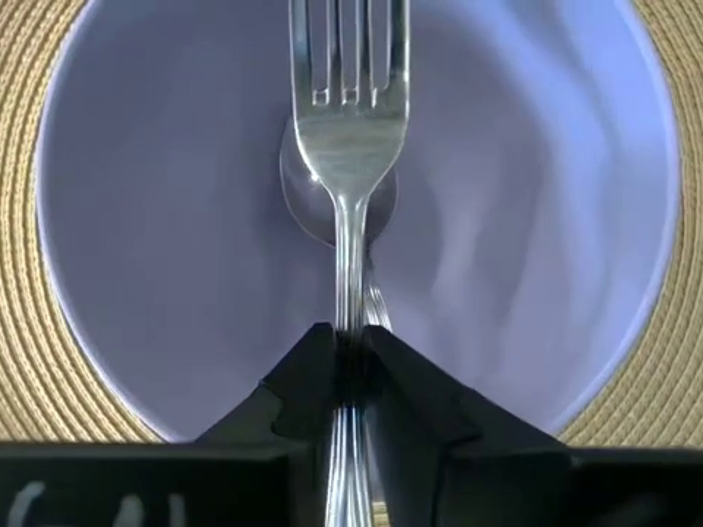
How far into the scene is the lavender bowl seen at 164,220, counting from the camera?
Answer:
15.2 cm.
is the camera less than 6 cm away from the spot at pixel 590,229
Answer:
Nope.
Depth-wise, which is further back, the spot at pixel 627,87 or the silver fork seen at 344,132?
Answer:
The spot at pixel 627,87.
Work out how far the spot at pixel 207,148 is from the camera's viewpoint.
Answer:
16.1 cm.
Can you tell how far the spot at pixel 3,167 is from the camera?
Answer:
18.6 cm.
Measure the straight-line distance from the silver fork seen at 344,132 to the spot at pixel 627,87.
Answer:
7.9 cm.
